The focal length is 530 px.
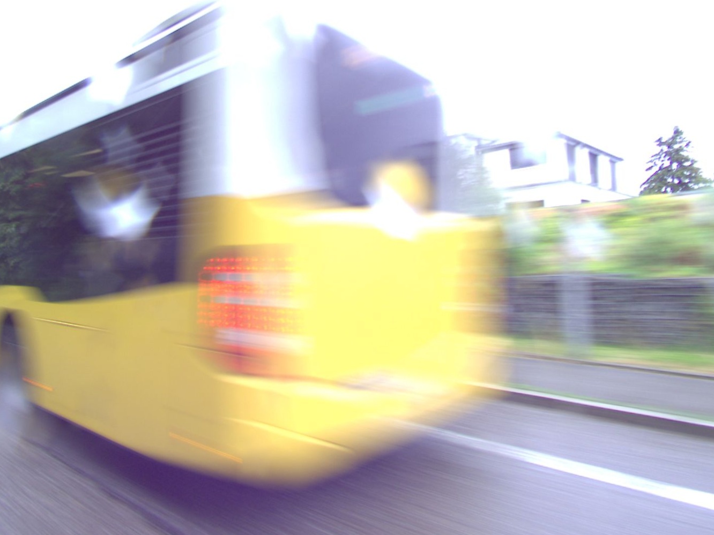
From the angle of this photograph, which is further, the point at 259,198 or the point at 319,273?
the point at 259,198

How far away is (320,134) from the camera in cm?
229

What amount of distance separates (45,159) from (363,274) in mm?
3598

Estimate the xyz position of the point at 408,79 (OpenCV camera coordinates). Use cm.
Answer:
(19, -67, 195)

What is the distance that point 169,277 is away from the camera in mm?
3369

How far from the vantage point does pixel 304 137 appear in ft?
7.92

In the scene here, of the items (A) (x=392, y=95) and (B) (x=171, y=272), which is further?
(B) (x=171, y=272)

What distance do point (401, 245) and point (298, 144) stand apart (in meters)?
0.68

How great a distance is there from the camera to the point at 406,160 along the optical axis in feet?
6.64

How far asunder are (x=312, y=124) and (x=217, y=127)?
0.72m

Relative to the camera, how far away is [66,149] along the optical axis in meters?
4.04

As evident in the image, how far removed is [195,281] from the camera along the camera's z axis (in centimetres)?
503

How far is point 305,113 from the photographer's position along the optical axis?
2.44 metres

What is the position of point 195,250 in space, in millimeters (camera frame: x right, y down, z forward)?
(-871, -90, 2835)

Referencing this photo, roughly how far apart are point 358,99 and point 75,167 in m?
4.73

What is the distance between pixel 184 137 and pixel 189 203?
35 centimetres

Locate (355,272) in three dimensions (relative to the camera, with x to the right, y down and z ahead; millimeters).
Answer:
(-9, 21, 2138)

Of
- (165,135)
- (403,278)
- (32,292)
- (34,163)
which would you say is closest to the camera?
(403,278)

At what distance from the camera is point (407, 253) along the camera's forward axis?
6.56 ft

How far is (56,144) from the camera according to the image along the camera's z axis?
3.79 m

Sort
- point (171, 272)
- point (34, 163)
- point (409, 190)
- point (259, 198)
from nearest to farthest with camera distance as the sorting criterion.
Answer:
point (409, 190), point (259, 198), point (171, 272), point (34, 163)

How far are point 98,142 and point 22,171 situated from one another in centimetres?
127
